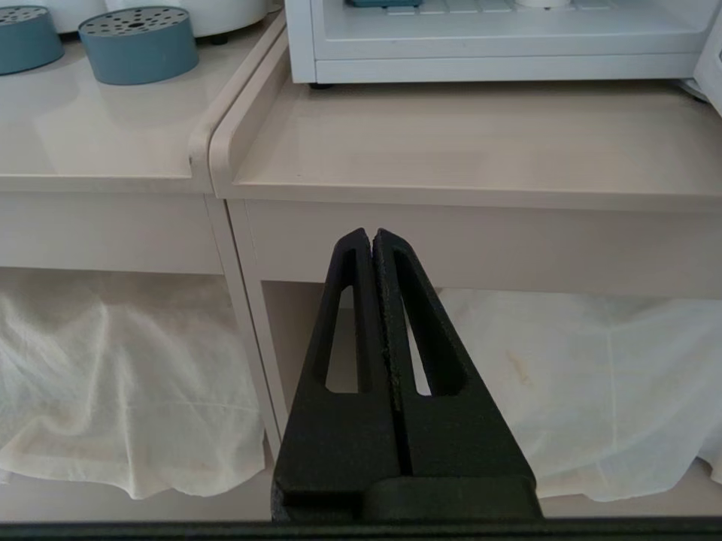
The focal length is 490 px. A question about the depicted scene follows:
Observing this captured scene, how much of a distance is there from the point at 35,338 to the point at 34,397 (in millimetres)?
125

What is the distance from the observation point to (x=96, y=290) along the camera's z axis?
0.667 metres

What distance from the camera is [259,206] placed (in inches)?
14.48

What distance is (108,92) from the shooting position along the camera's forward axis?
19.33 inches

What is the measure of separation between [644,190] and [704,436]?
48.4 centimetres

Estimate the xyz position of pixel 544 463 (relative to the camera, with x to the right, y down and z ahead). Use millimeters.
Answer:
(244, 257, 665)

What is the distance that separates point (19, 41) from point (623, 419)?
862 millimetres

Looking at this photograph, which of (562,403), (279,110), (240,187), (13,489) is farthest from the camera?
(13,489)

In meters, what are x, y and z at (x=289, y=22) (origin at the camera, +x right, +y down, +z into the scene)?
(-0.063, -0.214, 0.416)

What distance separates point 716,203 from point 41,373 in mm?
827

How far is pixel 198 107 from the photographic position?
1.486ft

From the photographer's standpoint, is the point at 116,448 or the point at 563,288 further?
the point at 116,448

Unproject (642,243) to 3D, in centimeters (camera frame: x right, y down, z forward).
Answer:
(20.5, -2.0, 36.8)

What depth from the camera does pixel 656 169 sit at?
35.6 centimetres

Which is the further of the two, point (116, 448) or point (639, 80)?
point (116, 448)

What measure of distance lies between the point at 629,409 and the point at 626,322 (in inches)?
5.27

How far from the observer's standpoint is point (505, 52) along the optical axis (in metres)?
0.433

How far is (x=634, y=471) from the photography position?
662 mm

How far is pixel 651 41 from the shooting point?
1.394 ft

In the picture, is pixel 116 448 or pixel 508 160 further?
pixel 116 448

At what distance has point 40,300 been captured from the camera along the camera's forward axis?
0.676 m

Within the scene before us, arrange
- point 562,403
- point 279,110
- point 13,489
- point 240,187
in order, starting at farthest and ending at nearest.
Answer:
point 13,489 → point 562,403 → point 279,110 → point 240,187

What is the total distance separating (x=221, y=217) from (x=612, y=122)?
327mm
